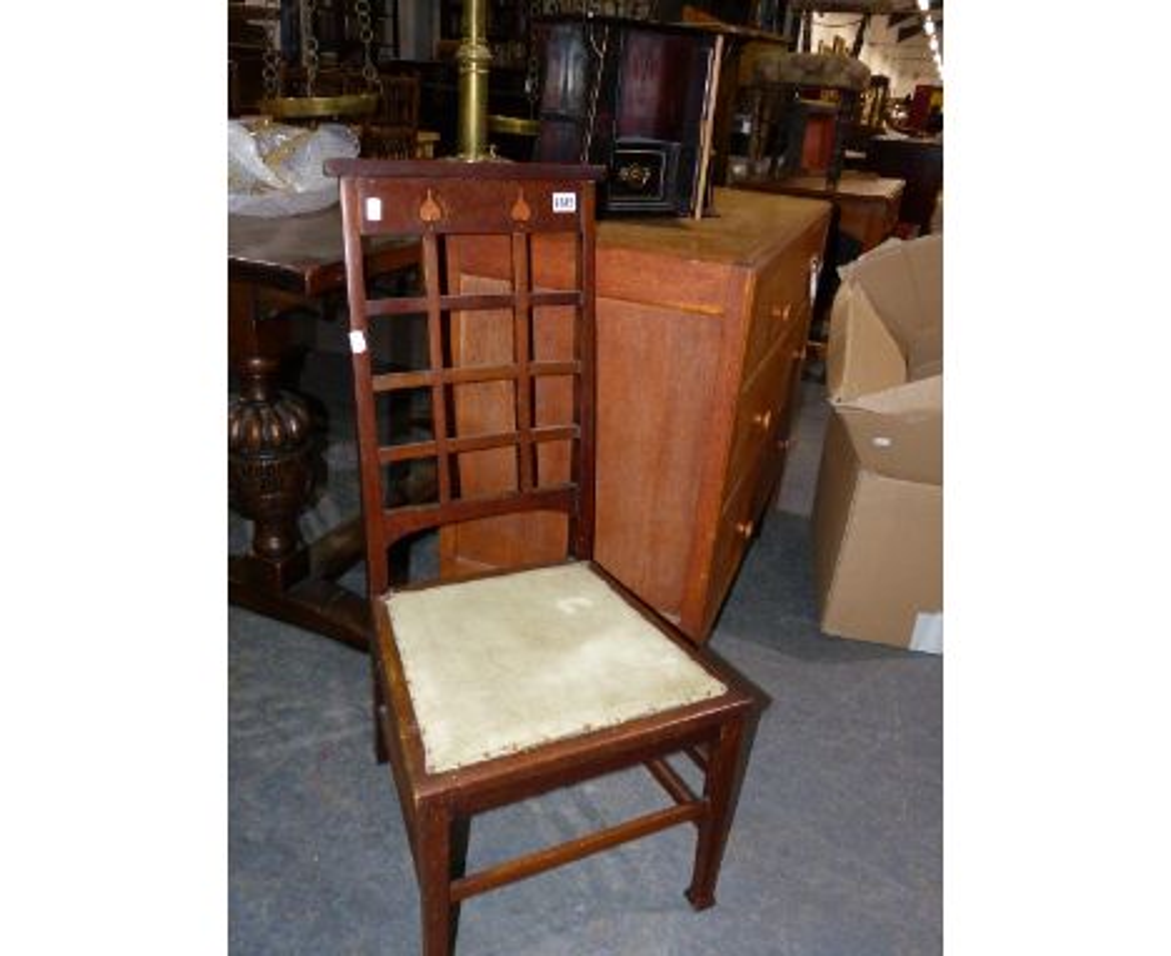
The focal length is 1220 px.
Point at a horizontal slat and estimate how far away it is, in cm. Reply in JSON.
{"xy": [571, 849], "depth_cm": 151.9}
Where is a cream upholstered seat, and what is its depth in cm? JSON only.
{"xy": [531, 661], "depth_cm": 151.1}
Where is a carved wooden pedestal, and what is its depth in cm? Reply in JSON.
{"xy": [281, 486], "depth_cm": 212.0}
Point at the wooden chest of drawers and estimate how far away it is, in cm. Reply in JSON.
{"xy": [661, 396], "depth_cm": 182.3}
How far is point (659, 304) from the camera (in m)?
1.770
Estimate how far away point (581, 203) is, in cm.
165.5
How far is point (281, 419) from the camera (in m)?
2.051
